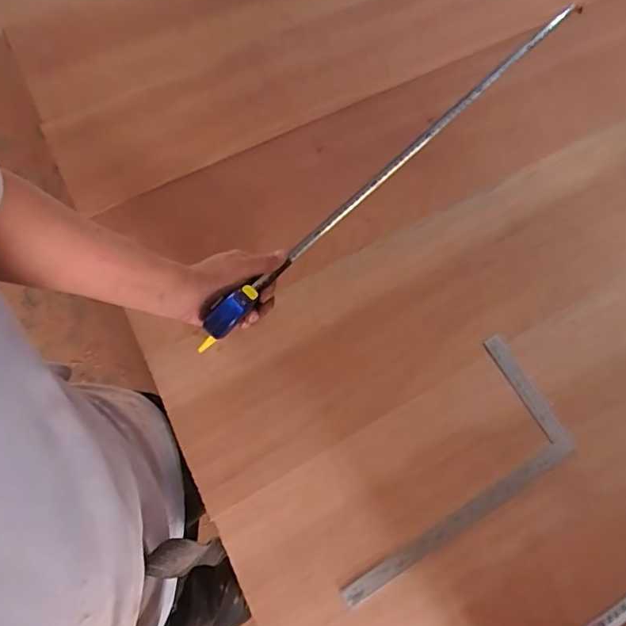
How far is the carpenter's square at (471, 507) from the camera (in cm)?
53.2
